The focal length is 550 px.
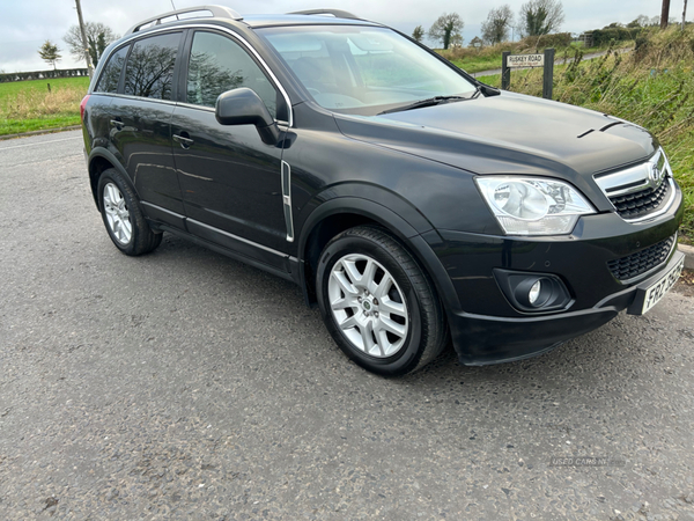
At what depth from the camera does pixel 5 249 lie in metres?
5.12

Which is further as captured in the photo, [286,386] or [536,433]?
[286,386]

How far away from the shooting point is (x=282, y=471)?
219 cm

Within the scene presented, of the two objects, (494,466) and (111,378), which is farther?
(111,378)

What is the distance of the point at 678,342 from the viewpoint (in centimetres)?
299

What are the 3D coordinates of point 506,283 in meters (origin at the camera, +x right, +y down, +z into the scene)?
(0.64, 0.09, 2.21)

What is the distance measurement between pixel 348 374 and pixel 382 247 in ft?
2.48

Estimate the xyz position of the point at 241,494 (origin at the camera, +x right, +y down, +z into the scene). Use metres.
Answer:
(-0.40, 0.89, 2.08)

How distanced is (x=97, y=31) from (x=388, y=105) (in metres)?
81.9

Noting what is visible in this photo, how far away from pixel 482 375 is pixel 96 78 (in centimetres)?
410

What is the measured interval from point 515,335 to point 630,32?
33.9 feet

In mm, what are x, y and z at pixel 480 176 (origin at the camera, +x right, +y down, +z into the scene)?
(545, -342, 2230)

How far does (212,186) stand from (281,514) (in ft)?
6.90

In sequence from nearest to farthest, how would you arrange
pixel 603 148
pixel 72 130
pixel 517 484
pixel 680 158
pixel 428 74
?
1. pixel 517 484
2. pixel 603 148
3. pixel 428 74
4. pixel 680 158
5. pixel 72 130

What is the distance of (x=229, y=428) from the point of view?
2463 millimetres

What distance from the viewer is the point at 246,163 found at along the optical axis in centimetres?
311

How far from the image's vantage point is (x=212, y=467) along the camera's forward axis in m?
2.23

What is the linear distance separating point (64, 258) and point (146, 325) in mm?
1827

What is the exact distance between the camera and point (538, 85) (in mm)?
8445

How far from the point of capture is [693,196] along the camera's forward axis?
14.9 feet

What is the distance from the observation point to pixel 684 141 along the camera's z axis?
5766mm

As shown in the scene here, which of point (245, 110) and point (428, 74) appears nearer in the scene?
point (245, 110)

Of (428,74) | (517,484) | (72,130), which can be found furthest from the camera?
(72,130)
